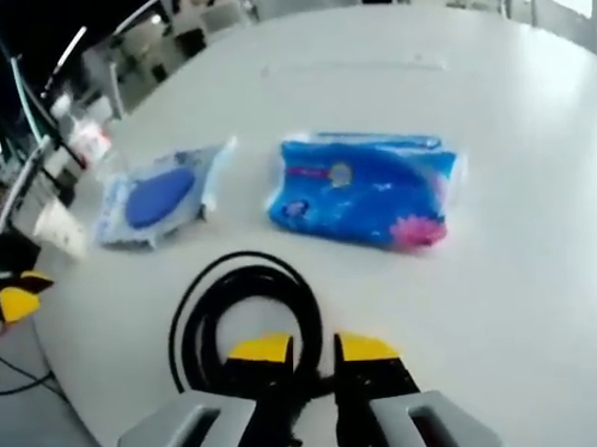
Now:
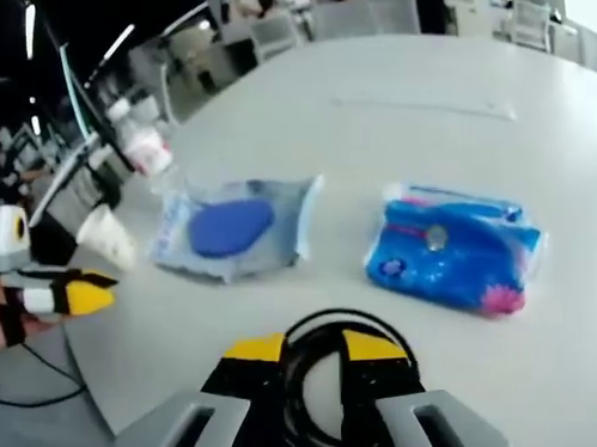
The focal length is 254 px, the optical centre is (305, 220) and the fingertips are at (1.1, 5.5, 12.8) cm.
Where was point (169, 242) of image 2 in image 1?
[110, 221]
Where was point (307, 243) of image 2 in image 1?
[213, 195]
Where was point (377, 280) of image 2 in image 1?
[281, 223]
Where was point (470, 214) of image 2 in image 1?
[375, 146]
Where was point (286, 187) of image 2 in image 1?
[204, 152]
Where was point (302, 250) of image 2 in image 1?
[207, 201]
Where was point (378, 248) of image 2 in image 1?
[282, 192]
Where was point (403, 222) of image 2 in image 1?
[304, 164]
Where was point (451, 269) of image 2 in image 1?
[358, 205]
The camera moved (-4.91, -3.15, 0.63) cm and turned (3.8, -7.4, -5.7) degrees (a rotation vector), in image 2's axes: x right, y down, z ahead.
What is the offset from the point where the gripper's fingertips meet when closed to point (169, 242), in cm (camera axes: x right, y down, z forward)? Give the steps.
In image 1: (110, 221)
Lens distortion: too large to triangulate
Depth by eye ≈ 28.2 cm
Right of the camera ≈ -17.0 cm
Down from the camera ≈ 2.7 cm
From the fingertips = (right, down, depth) − fingertips = (-17.0, 2.7, 28.2) − (1.1, 5.5, 12.8) = (-18.1, -2.8, 15.4) cm
Between the fingers? no
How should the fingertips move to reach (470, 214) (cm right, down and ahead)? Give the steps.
In image 1: (375, 146)
Lens distortion: too large to triangulate
Depth by eye ≈ 16.5 cm
Right of the camera ≈ 12.6 cm
Down from the camera ≈ -0.4 cm
From the fingertips = (right, down, depth) − fingertips = (12.6, -0.4, 16.5) − (1.1, 5.5, 12.8) = (11.5, -5.9, 3.7) cm
Between the fingers? no
